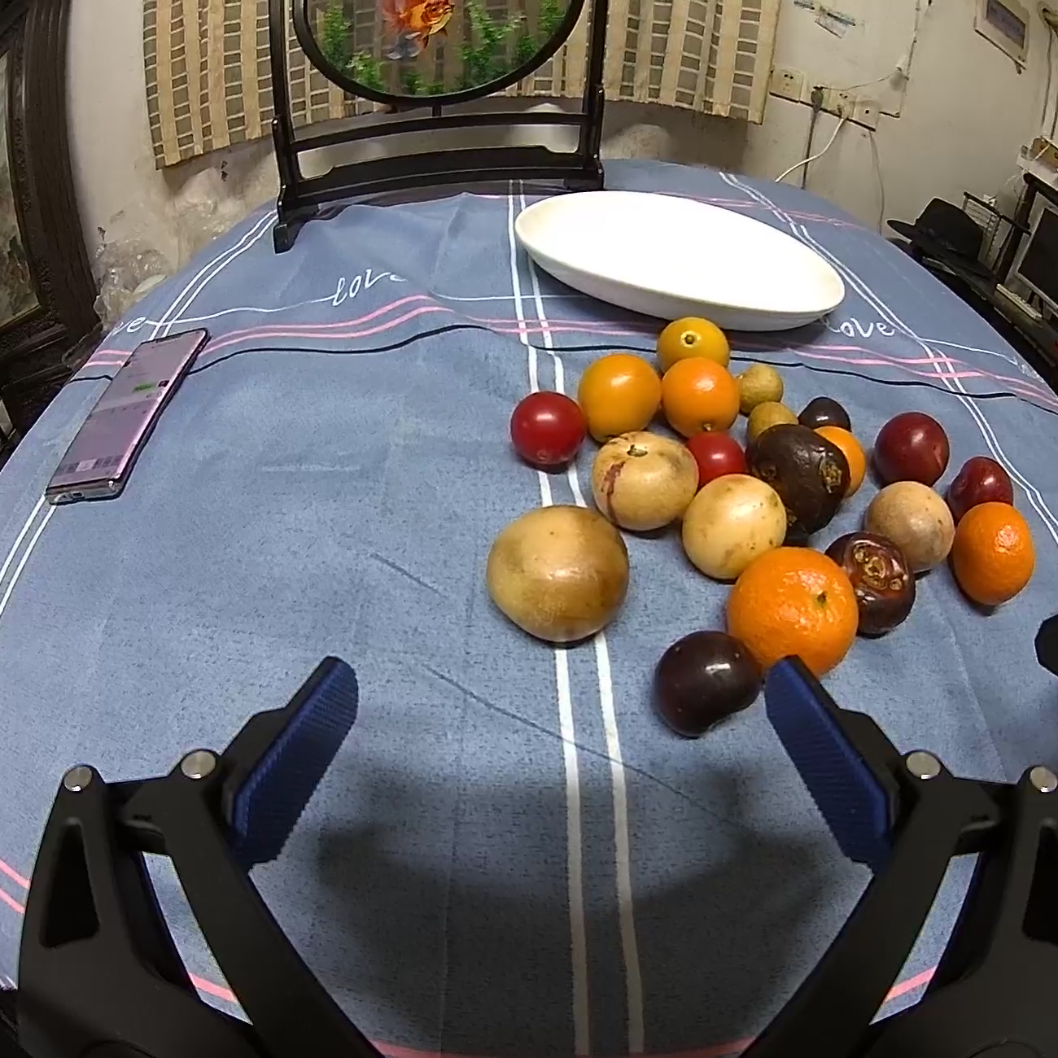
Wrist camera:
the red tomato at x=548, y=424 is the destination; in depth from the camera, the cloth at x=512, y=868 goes farther
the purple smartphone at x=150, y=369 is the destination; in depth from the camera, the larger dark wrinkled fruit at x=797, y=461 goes farther
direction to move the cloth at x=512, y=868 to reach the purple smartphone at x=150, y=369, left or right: left
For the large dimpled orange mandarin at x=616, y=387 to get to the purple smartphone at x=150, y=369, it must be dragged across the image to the left.
